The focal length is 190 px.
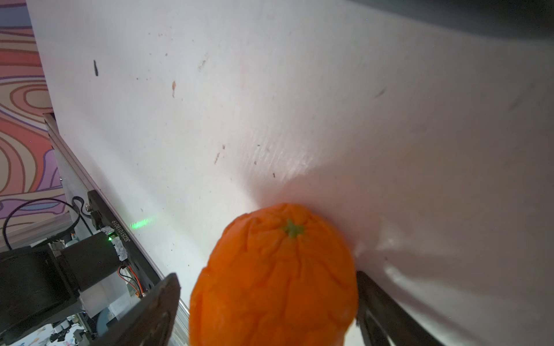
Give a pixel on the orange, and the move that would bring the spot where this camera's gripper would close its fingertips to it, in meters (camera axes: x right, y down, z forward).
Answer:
(275,278), offset (0.002, -0.018, -0.031)

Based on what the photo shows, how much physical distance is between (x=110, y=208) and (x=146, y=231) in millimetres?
116

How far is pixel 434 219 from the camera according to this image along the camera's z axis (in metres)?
0.074

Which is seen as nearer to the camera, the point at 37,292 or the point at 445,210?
the point at 445,210

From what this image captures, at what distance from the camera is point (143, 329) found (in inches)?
2.74

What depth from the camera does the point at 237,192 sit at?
13.1 cm

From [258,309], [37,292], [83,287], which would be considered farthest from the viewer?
[83,287]

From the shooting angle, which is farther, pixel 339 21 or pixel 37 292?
pixel 37 292

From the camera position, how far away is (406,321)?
0.062 metres

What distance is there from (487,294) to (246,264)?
0.089m

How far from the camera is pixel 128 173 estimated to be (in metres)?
0.229

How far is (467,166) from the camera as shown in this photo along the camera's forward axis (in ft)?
0.212

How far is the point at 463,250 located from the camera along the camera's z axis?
7.2 centimetres

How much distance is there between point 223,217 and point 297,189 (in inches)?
2.74

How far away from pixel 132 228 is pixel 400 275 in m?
0.323

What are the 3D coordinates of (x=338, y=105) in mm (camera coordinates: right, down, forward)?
(30, -26, 81)

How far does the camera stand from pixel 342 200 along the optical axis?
0.092 meters

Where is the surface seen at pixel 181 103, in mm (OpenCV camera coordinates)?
(-61, -46, 137)
